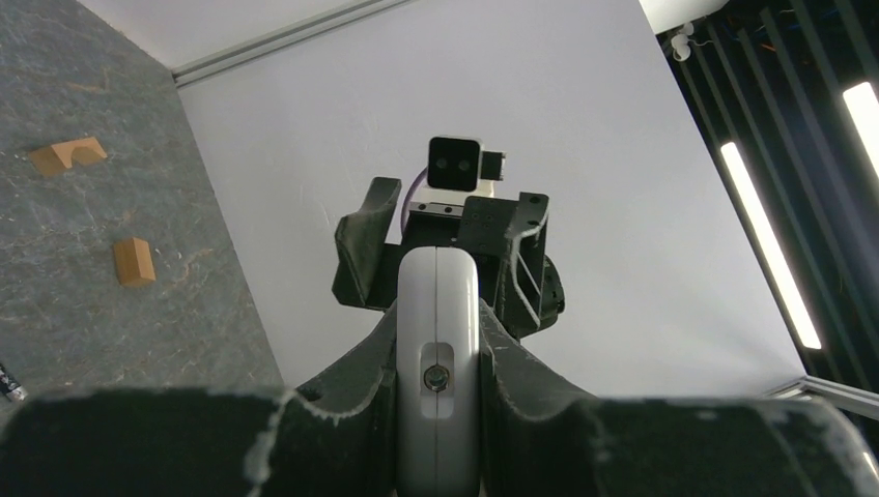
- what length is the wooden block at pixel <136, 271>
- Approx. 5.6 cm
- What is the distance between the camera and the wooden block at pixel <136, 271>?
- Approx. 49.2 cm
